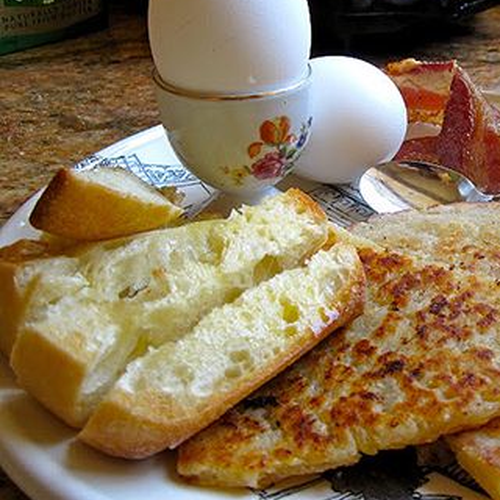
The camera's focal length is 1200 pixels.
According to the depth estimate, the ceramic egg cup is 36 cm from the camera.
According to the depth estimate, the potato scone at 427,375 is 30 cm from the camera.
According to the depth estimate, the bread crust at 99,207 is 32 cm from the camera.
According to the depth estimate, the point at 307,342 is 31 cm from the camera.
